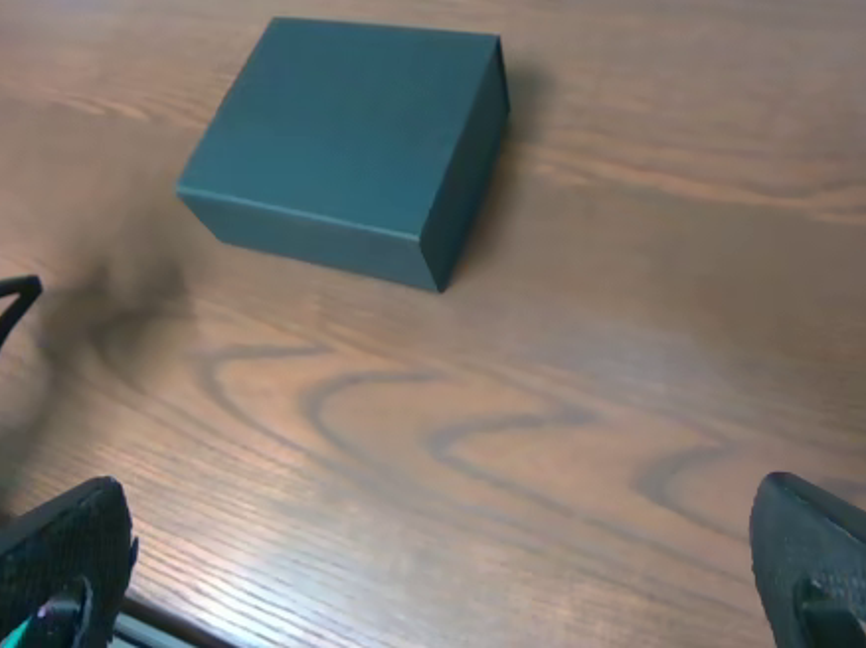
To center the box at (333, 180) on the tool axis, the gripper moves 0.071 m to the left and 0.046 m down.
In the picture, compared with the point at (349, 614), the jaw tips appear higher.
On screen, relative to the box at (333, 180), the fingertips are lower.
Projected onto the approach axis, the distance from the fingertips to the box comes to 0.365 m.
